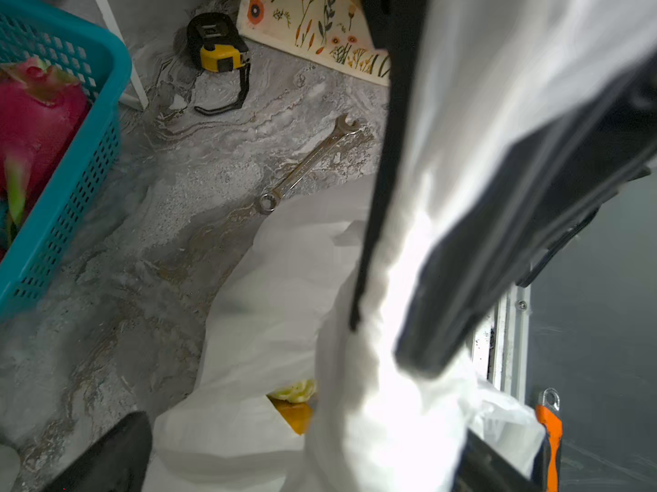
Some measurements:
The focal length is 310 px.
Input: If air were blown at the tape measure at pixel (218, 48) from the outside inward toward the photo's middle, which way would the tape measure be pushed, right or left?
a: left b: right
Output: b
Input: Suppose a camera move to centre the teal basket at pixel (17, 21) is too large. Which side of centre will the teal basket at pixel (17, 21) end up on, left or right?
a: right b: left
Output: a
